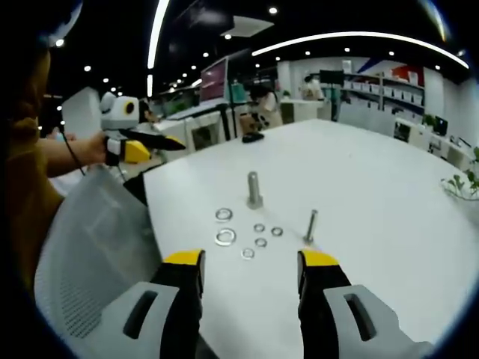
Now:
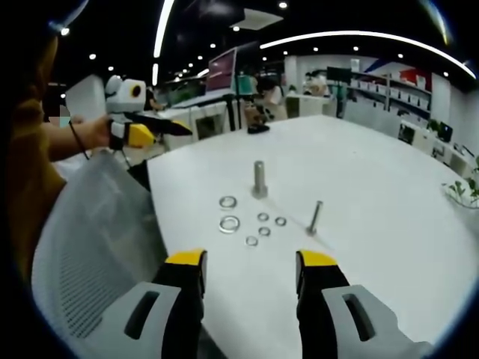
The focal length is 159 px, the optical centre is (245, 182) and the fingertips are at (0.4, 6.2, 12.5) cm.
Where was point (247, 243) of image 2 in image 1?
[243, 255]
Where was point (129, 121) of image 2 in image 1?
[125, 138]
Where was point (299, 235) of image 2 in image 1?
[295, 245]
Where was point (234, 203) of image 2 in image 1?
[230, 214]
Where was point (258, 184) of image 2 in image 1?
[253, 195]
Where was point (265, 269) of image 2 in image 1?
[262, 280]
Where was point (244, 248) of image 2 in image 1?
[241, 260]
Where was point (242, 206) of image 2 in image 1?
[238, 217]
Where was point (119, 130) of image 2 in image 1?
[115, 147]
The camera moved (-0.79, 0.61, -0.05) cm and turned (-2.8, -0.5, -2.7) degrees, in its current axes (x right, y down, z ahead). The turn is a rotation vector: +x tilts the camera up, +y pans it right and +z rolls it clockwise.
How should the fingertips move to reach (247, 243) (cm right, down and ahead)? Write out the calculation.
Same point in image 1: (243, 255)
Lens distortion: small
With the camera's turn undone = (243, 255) rotated by (2.8, 0.5, 2.7) degrees = (241, 246)
Disparity in x = 241 - 247 = -6 px, too small to triangulate
Depth by eye: about 21.4 cm
Right of the camera: about 0.2 cm
Down from the camera: about 8.7 cm
From the fingertips = (right, down, depth) - fingertips = (0.2, 8.7, 21.4) - (0.4, 6.2, 12.5) = (-0.2, 2.5, 8.9) cm
Between the fingers? no
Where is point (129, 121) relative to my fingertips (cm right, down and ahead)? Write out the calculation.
Same point in image 1: (125, 138)
Lens distortion: too large to triangulate
Depth by eye: about 18.3 cm
Right of the camera: about -17.9 cm
Down from the camera: about -9.4 cm
From the fingertips = (right, down, depth) - fingertips = (-17.9, -9.4, 18.3) - (0.4, 6.2, 12.5) = (-18.3, -15.6, 5.8) cm
Between the fingers? no
